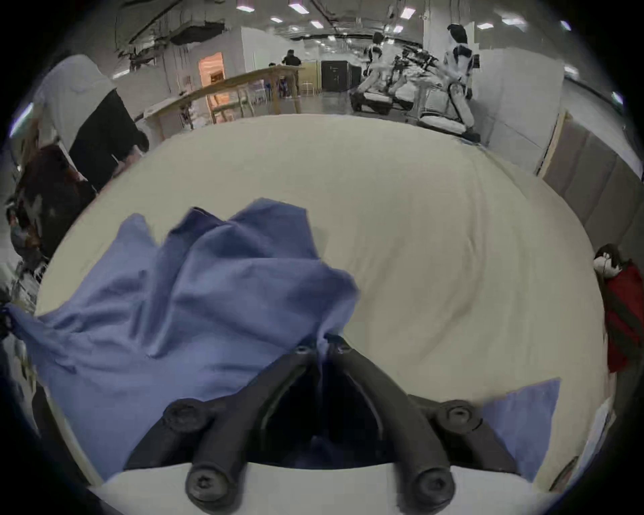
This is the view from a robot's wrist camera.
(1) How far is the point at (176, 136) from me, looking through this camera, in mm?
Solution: roughly 702 millimetres
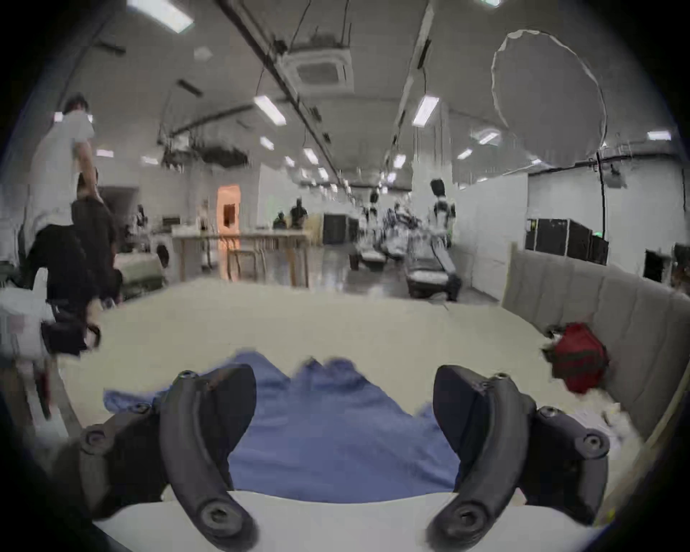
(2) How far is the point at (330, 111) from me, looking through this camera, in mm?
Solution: roughly 5645 millimetres
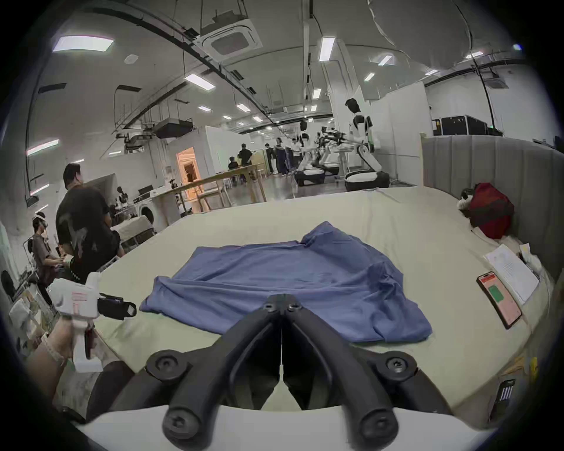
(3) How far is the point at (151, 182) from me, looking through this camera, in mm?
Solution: roughly 5912 millimetres
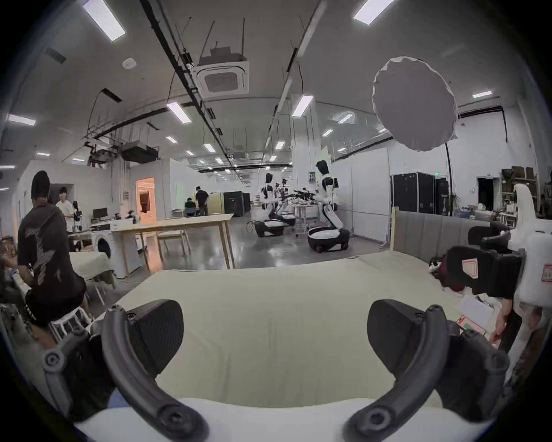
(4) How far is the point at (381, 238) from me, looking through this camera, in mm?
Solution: roughly 2628 millimetres
